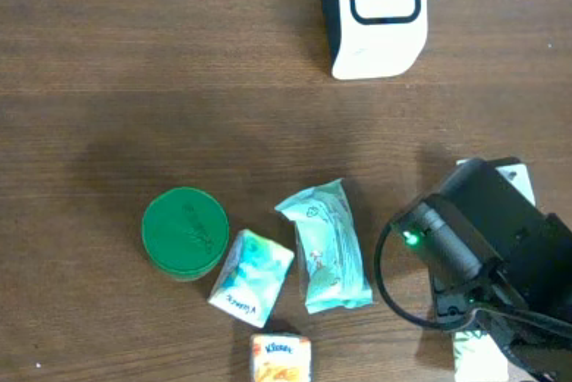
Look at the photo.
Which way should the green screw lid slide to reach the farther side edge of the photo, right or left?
Right
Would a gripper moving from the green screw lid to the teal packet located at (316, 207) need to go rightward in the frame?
Yes
